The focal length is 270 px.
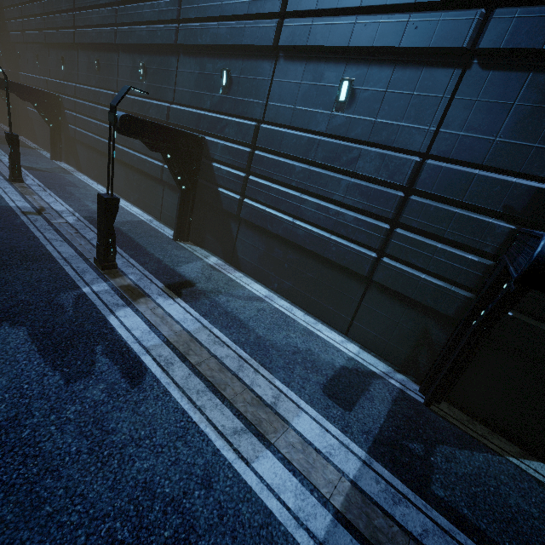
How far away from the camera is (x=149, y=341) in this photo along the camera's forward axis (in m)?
6.81

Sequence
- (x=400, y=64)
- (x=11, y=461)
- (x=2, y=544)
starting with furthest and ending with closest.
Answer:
(x=400, y=64) → (x=11, y=461) → (x=2, y=544)

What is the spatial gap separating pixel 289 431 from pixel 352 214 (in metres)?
6.28

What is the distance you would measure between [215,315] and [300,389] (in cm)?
347

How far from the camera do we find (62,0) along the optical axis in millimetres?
18547

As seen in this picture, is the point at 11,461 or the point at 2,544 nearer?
the point at 2,544

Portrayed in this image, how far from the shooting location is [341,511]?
14.7ft

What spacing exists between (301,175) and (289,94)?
9.36 ft

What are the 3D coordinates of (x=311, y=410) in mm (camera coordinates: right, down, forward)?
(881, 3148, 6199)

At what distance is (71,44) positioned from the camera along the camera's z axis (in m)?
18.9

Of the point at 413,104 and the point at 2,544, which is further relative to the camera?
the point at 413,104

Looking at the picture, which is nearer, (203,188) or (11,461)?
(11,461)

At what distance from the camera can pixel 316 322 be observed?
9891 mm

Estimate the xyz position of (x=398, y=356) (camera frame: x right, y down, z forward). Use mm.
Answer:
(3932, 2626, 8531)

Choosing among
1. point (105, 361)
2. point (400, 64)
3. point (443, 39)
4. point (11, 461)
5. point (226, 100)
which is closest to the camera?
point (11, 461)

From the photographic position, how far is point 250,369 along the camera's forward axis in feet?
22.6

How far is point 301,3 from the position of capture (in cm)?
855

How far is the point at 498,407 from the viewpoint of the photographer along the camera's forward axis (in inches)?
281

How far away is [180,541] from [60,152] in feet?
93.1

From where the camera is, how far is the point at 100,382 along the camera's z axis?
5.44 m

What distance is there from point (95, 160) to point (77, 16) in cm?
870

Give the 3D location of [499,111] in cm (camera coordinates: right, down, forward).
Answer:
(525, -373, 630)

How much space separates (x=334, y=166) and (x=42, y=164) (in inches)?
896
